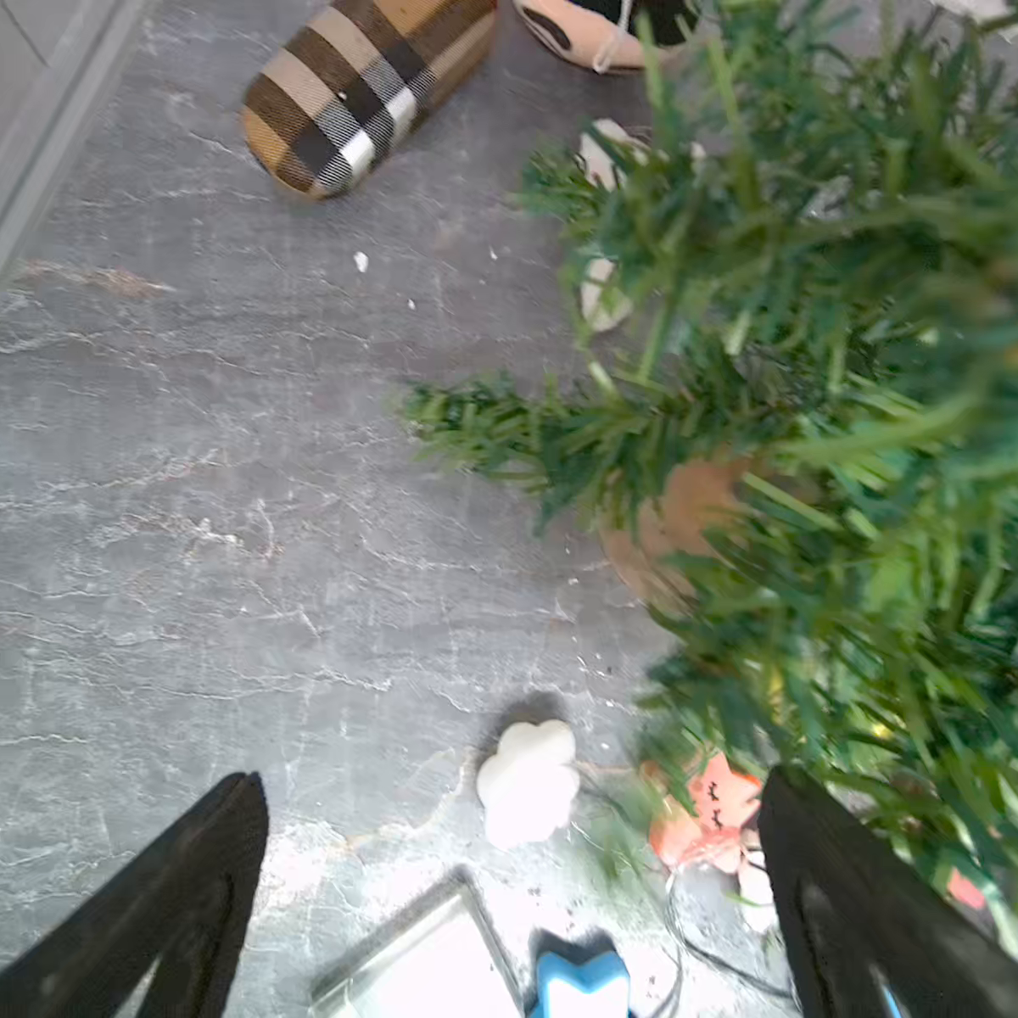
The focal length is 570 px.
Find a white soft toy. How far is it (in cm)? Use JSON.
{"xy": [529, 775], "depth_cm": 26.4}
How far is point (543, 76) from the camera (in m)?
0.339
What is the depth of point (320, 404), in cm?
28.8
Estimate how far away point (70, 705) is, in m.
0.250
